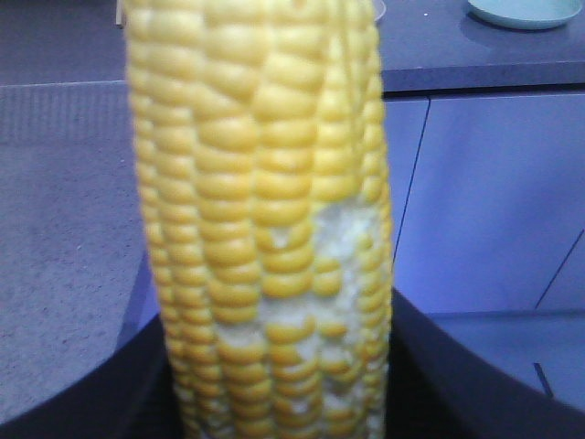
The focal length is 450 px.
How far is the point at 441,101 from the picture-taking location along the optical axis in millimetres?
789

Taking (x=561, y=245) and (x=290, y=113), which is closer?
(x=290, y=113)

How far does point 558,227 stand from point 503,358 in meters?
0.431

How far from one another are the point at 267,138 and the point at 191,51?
1.7 cm

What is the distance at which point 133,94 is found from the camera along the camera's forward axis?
0.075 metres

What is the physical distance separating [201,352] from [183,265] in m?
0.016

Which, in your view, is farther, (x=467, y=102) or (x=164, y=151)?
(x=467, y=102)

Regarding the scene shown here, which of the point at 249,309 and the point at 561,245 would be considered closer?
the point at 249,309

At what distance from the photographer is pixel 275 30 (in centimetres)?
6.4

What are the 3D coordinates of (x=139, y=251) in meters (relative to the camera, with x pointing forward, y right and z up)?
(0.460, -0.145, -0.053)

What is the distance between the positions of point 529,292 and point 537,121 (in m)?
0.581

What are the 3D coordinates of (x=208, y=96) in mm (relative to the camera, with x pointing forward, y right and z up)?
(67, -11, 15)

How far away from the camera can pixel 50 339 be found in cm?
38.2

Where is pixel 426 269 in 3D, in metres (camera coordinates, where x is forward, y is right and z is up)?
(1.109, 0.353, -0.171)

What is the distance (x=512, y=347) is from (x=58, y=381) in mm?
1237

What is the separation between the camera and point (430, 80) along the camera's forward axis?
76.0 centimetres

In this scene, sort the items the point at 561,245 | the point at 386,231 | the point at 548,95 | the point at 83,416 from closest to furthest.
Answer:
the point at 83,416 < the point at 386,231 < the point at 548,95 < the point at 561,245

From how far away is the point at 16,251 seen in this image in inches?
17.98

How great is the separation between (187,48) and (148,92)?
0.42 inches

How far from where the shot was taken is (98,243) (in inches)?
18.29

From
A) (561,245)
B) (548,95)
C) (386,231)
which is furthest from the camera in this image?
(561,245)

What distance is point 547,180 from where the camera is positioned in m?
0.904

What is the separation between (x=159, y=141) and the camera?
0.072 meters
